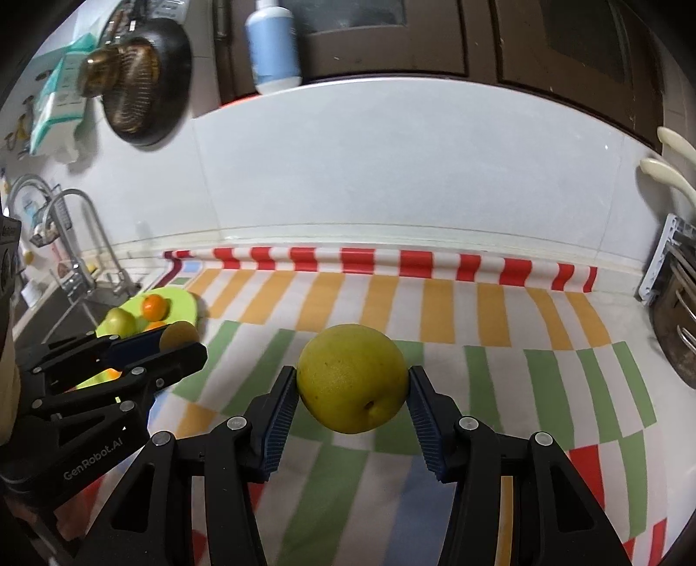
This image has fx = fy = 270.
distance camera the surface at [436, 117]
roughly 232 millimetres
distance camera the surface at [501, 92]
roughly 190 millimetres
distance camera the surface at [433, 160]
roughly 266 millimetres
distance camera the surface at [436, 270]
roughly 329 millimetres
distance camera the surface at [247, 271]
roughly 391 millimetres
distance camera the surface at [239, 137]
roughly 283 millimetres
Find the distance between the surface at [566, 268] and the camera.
roughly 276 millimetres
